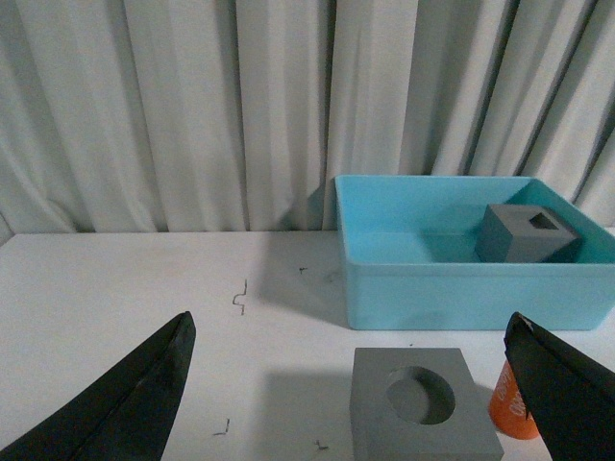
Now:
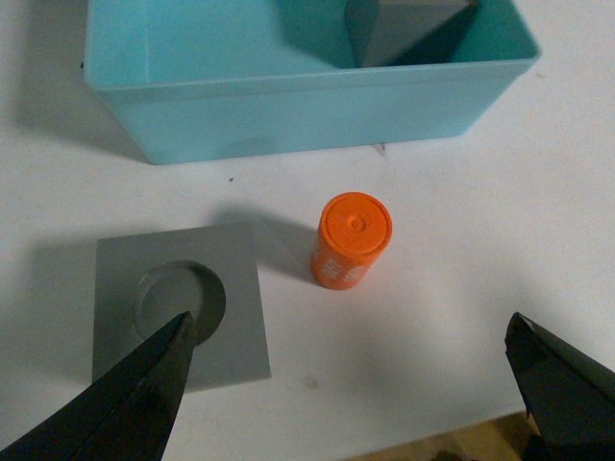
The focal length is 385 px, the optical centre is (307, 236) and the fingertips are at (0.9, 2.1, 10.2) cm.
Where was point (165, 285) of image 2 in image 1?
[402, 386]
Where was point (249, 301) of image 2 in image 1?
[472, 400]
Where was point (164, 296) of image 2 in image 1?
[402, 393]
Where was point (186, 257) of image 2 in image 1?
[420, 365]
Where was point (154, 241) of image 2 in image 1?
[393, 352]
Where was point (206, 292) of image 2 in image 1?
[429, 398]
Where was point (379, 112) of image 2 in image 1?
[527, 299]
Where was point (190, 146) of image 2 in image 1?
[388, 313]
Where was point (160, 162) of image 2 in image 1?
[359, 327]
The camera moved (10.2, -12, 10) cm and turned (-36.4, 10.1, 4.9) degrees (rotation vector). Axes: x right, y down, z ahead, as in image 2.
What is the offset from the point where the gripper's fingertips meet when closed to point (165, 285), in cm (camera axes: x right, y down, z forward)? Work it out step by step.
In image 1: (402, 386)
Lens distortion: small
With the camera's turn undone = (402, 386) rotated by (36.4, -10.1, -4.9) degrees = (330, 126)
Shift in x = 330 - 165 = 165 px
Pixels from centre = 330 - 307 = 23 px
Depth = (focal length · move right - pixels from centre · move ahead) / shift = (385 · 10.2 - 23 · 10) / 165 = (3927 - 230) / 165 = 3697 / 165 = 22.4 cm
Right of the camera = (x - centre x) · depth / focal length = (165 - 307) · 22.4 / 385 = -8.3 cm
Down from the camera = (y - centre y) · depth / focal length = (285 - 236) · 22.4 / 385 = 2.9 cm
From the fingertips = (right, down, depth) - fingertips = (-8.3, 2.9, 22.4) - (0.9, 2.1, 10.2) = (-9.2, 0.8, 12.2) cm
Between the fingers? no
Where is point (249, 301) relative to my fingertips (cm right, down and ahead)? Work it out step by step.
In image 1: (472, 400)
Lens distortion: small
With the camera's turn undone = (472, 400) rotated by (36.4, -10.1, -4.9) degrees = (391, 132)
Shift in y = 132 - 301 = -169 px
Pixels from centre = 132 - 236 = -104 px
Depth = (focal length · move down - pixels from centre · move ahead) / shift = (385 · (-12) - (-104) · 10) / (-169) = (-4620 - (-1040)) / (-169) = -3580 / (-169) = 21.2 cm
Right of the camera = (x - centre x) · depth / focal length = (249 - 307) · 21.2 / 385 = -3.2 cm
Down from the camera = (y - centre y) · depth / focal length = (301 - 236) · 21.2 / 385 = 3.6 cm
From the fingertips = (right, down, depth) - fingertips = (-3.2, 3.6, 21.2) - (0.9, 2.1, 10.2) = (-4.1, 1.5, 11.0) cm
Between the fingers? no
